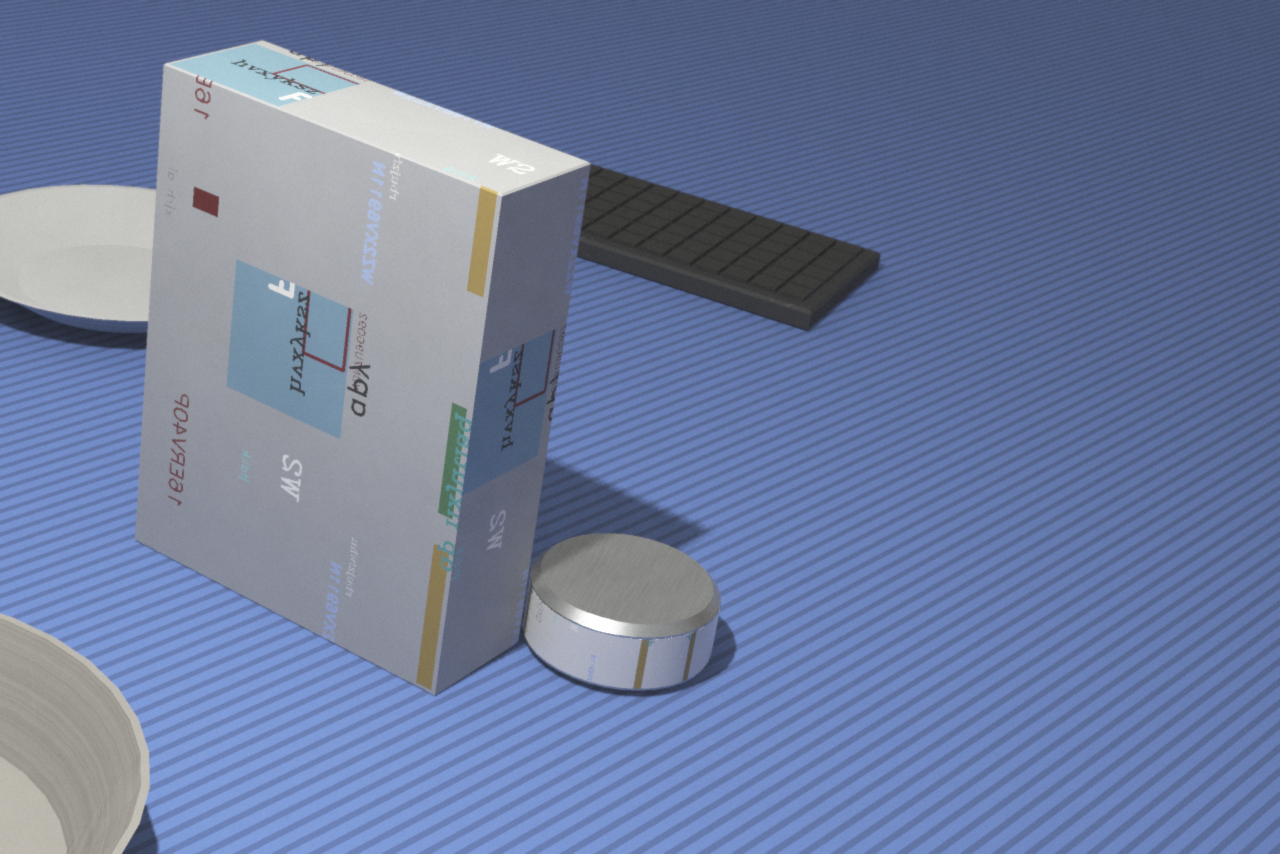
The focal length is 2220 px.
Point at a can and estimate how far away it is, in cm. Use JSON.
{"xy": [621, 612], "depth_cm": 94.8}
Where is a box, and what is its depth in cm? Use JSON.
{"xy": [353, 354], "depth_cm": 89.8}
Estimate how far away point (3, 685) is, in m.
0.849
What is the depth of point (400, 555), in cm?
91.8
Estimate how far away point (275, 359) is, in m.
0.923
